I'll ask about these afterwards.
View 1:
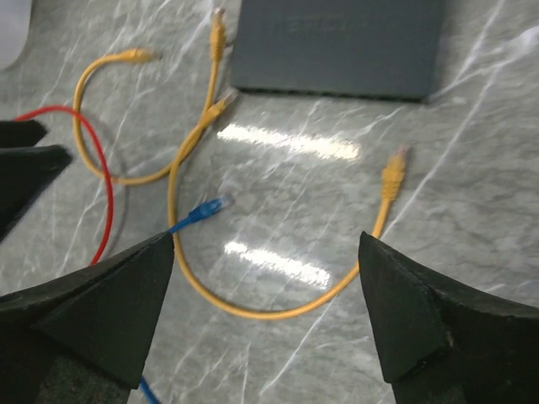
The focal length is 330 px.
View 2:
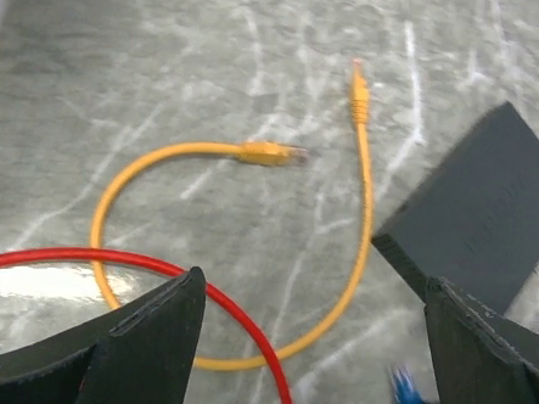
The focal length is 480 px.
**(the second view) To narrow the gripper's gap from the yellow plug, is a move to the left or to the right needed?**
right

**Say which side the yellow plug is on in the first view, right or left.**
right

